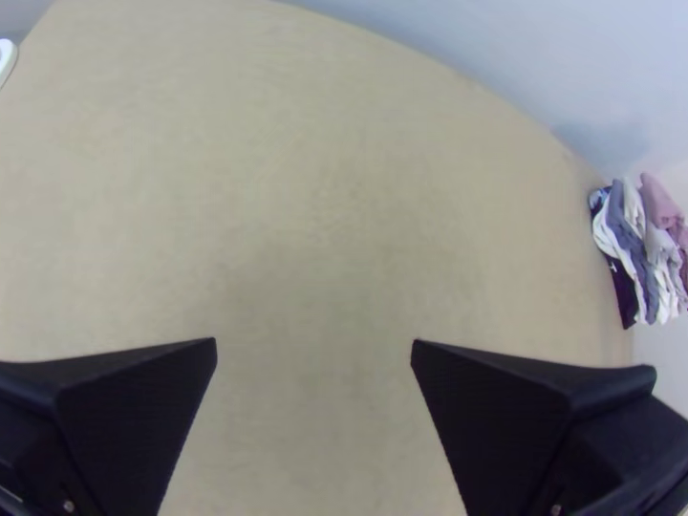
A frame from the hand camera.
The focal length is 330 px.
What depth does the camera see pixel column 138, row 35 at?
It's about 23.1 centimetres away.

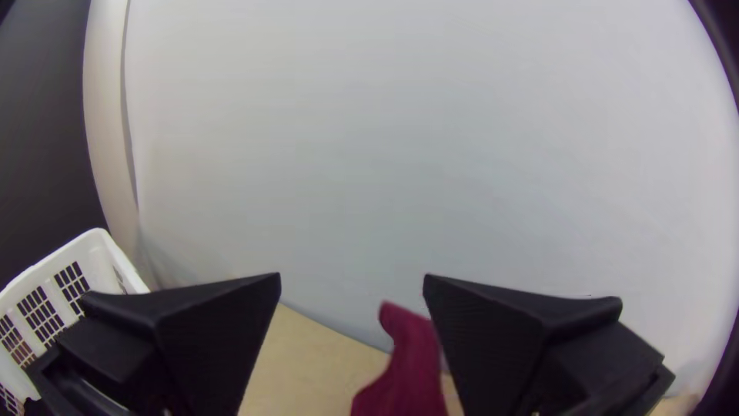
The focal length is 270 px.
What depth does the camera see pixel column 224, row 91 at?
It's about 24.4 centimetres away.

